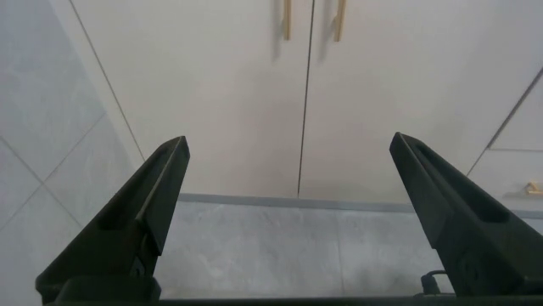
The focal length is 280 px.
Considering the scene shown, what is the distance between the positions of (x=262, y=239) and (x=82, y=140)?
507mm

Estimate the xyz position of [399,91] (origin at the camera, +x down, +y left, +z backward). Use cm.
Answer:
(-11.8, -24.5, -51.3)

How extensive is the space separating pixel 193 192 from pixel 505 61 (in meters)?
0.738

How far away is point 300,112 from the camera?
0.561 m

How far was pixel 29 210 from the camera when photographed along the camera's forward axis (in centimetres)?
43.8

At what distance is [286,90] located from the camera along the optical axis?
527 mm

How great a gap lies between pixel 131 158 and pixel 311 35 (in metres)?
0.521

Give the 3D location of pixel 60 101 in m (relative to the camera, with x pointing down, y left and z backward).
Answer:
(-0.092, 0.365, -0.482)

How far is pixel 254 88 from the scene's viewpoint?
52.8 centimetres

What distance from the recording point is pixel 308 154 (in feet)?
2.105

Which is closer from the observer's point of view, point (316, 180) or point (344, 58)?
point (344, 58)

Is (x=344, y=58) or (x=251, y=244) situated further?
(x=251, y=244)

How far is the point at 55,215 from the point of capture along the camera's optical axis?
1.594ft

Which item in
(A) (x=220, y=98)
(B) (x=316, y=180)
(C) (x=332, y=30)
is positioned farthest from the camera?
(B) (x=316, y=180)

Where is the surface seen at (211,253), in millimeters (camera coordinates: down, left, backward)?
(275, 157, -760)

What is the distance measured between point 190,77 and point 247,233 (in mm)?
476

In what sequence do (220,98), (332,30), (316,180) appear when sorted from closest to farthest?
(332,30) → (220,98) → (316,180)

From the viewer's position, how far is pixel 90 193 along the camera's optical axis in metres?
0.565

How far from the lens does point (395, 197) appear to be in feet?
2.389

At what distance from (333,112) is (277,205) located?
0.403 metres

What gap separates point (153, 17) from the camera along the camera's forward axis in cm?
44.9

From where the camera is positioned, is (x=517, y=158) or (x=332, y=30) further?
(x=517, y=158)

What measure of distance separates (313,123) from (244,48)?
0.207 m
